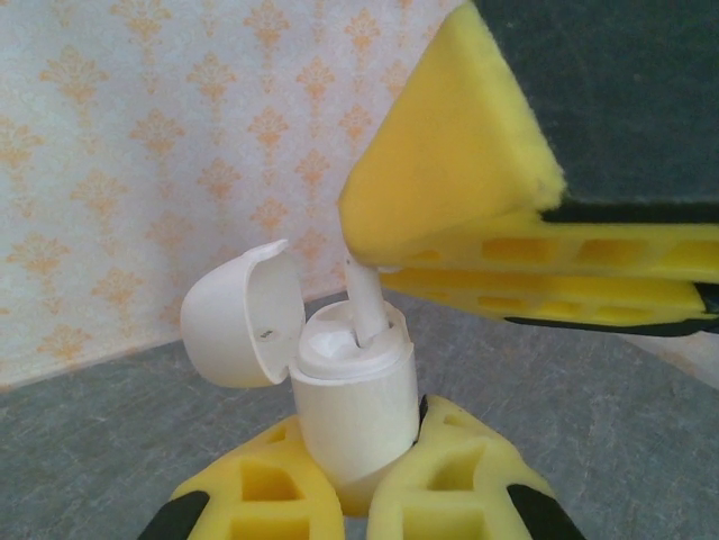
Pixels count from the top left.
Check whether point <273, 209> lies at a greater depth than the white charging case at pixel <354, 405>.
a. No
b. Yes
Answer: b.
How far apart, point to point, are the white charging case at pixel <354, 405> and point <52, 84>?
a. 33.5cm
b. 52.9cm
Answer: b.
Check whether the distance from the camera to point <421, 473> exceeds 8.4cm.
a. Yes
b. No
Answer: b.
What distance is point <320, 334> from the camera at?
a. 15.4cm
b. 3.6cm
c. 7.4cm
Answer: c.
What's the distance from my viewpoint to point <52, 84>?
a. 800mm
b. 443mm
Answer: b.
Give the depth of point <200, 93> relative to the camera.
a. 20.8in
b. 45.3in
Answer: a.
